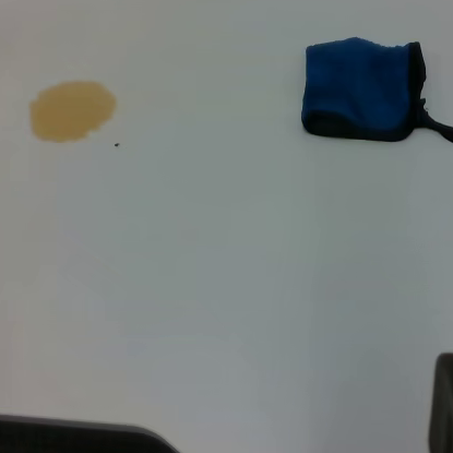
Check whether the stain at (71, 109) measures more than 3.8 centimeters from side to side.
Yep
